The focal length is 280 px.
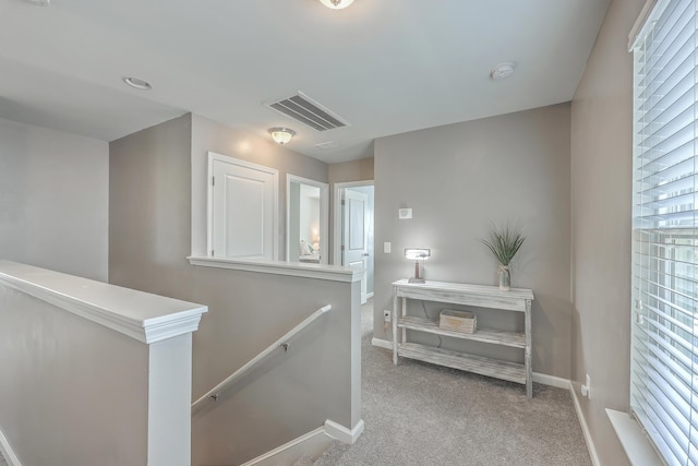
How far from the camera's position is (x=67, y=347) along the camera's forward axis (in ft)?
4.06

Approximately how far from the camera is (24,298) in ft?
5.12

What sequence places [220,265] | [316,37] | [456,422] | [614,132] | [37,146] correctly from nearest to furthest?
1. [614,132]
2. [316,37]
3. [456,422]
4. [220,265]
5. [37,146]

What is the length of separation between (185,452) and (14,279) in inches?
60.8

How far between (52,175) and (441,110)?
439cm

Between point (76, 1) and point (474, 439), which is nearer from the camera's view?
point (76, 1)

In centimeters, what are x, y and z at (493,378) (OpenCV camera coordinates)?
(133, 134, 261)

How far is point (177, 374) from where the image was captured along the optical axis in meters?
0.94

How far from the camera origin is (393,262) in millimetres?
3299

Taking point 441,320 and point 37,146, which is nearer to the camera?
point 441,320

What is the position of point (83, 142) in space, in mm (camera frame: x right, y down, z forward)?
(-3312, -1129, 3531)

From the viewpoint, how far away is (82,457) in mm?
1178

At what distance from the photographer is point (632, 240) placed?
1.19 metres

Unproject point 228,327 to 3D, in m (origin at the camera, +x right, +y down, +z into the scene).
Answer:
(-1.09, 0.86, 2.57)

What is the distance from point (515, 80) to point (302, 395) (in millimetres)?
2795

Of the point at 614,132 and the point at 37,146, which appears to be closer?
the point at 614,132

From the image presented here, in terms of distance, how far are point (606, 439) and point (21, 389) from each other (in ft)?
10.4

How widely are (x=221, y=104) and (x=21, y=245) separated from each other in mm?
2799

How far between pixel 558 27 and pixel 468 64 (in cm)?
50

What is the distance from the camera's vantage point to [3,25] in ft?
5.19

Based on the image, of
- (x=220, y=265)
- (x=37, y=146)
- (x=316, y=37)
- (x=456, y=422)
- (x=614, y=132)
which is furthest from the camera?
(x=37, y=146)

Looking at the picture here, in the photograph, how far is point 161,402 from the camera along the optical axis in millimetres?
902

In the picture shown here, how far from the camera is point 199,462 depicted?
9.53ft
